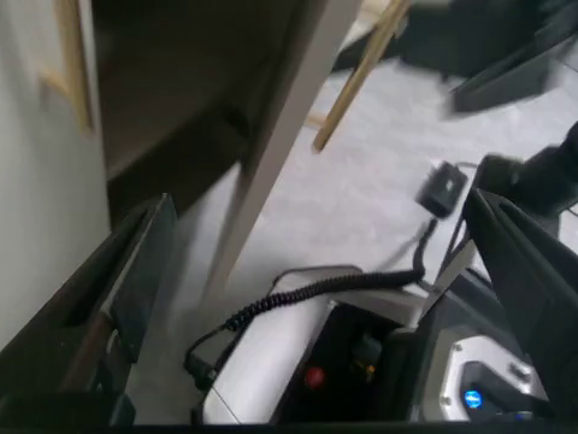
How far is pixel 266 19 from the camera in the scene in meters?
0.556

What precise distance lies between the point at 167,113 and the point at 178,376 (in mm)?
502

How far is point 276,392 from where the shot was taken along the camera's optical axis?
0.539 metres

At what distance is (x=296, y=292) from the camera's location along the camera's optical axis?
61.9 cm

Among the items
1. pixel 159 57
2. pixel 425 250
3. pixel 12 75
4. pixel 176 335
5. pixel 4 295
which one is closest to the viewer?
pixel 12 75

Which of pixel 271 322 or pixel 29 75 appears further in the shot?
pixel 271 322

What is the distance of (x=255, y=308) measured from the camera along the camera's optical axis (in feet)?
1.928

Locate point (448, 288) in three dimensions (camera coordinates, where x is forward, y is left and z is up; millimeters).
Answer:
(450, -185, -83)

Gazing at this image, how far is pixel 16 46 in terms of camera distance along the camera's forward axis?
0.098 meters

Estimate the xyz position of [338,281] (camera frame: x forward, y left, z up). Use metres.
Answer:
(0.662, -0.085, -0.109)

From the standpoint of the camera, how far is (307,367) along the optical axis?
57.6 cm

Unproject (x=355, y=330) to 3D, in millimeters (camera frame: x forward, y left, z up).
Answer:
(649, -111, -189)

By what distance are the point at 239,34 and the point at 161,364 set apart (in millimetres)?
589

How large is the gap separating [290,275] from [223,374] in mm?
198

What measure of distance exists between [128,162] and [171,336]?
45.8cm

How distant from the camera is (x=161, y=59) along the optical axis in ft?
1.644

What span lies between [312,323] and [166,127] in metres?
0.361

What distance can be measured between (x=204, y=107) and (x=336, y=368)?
1.391 ft

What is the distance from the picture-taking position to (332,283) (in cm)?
65.6

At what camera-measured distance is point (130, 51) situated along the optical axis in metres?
0.488

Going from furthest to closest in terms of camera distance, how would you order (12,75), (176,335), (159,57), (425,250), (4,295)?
1. (425,250)
2. (176,335)
3. (159,57)
4. (4,295)
5. (12,75)

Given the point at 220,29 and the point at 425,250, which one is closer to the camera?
the point at 220,29

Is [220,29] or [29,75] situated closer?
[29,75]
